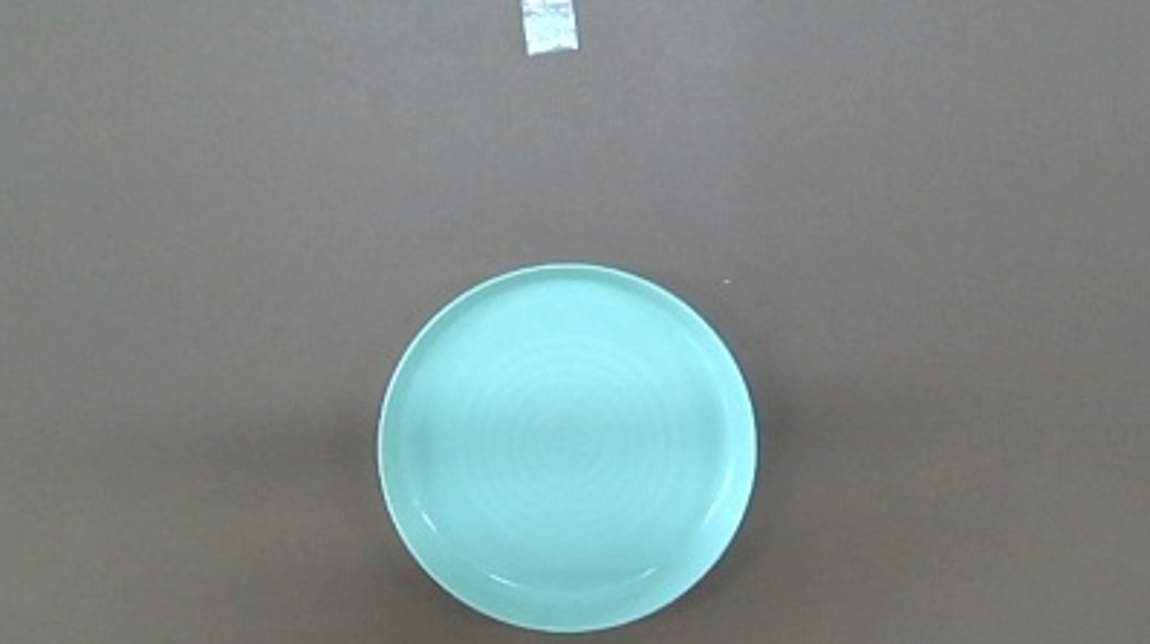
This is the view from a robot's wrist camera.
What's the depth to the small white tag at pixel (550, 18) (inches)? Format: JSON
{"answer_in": 20.7}
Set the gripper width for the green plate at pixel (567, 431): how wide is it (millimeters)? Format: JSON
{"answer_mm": 184}
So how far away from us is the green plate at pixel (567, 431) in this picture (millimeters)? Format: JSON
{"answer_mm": 559}
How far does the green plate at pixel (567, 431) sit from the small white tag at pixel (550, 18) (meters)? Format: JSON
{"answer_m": 0.199}
